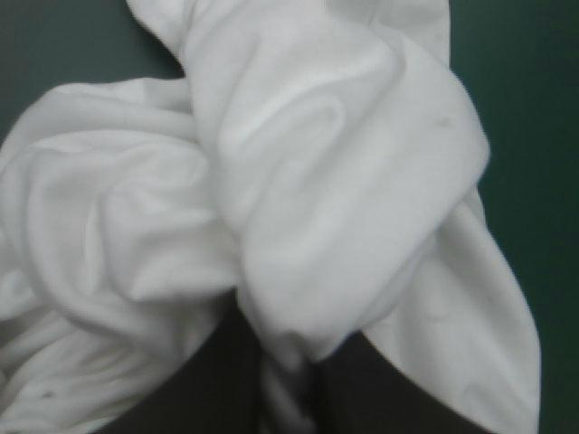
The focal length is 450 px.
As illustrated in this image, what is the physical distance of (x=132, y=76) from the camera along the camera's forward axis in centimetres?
15.1

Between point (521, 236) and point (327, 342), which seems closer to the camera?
point (327, 342)

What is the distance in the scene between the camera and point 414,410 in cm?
6.4

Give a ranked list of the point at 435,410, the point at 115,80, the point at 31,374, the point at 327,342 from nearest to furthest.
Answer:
the point at 435,410, the point at 327,342, the point at 31,374, the point at 115,80

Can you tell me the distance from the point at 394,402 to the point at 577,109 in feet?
0.554

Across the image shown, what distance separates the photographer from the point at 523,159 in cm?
18.0

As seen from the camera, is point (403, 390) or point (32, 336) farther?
point (32, 336)

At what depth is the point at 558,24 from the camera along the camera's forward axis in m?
0.182

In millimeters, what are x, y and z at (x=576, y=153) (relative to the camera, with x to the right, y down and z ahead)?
(118, -17, 183)

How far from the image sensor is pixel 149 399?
67 millimetres

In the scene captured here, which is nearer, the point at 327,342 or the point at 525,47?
the point at 327,342

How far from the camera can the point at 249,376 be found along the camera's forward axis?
7.4 centimetres

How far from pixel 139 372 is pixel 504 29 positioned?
0.176m

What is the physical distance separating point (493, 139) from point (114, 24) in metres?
0.145

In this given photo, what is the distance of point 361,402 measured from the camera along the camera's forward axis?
66mm

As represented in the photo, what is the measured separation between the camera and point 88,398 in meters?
0.112

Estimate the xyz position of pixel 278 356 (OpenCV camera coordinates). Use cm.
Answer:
(-0.1, 3.1, 8.6)

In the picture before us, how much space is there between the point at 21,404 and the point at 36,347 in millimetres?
14

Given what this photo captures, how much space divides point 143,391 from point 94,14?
117 millimetres

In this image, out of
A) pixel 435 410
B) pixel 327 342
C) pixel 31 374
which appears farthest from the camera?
pixel 31 374

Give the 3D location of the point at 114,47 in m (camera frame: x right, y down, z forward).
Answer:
(-0.057, -0.049, 0.150)

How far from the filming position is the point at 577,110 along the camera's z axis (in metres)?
0.183

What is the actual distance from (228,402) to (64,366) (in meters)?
0.069
